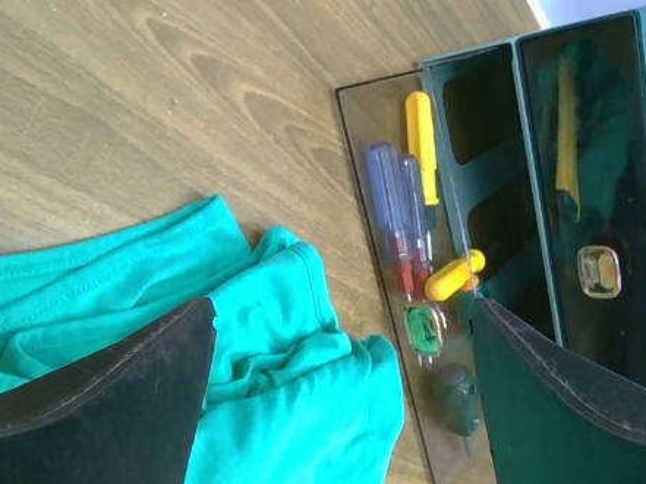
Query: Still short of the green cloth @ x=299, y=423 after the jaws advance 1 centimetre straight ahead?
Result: yes
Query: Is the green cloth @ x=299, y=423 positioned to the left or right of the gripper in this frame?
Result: left
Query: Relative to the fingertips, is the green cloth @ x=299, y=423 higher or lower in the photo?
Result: lower
